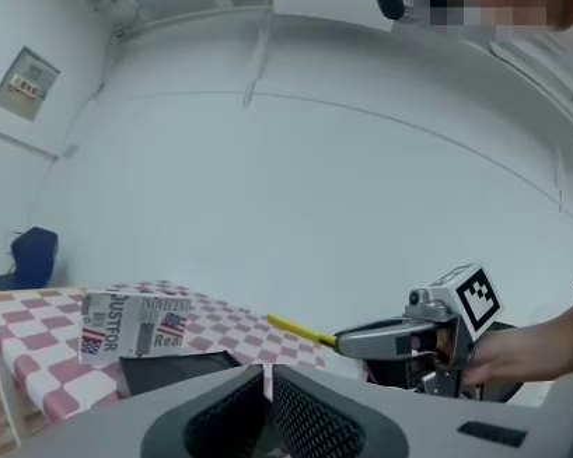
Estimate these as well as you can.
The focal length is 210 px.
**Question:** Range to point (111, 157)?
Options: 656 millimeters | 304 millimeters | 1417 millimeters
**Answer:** 1417 millimeters

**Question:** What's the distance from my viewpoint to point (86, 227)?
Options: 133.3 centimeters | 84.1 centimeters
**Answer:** 133.3 centimeters

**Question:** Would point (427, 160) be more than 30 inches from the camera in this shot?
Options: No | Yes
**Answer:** Yes

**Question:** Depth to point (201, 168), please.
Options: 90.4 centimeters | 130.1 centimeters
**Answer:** 130.1 centimeters

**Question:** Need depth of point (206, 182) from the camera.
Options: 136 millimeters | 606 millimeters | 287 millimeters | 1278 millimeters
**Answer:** 1278 millimeters

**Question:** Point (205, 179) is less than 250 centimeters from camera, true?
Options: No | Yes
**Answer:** Yes

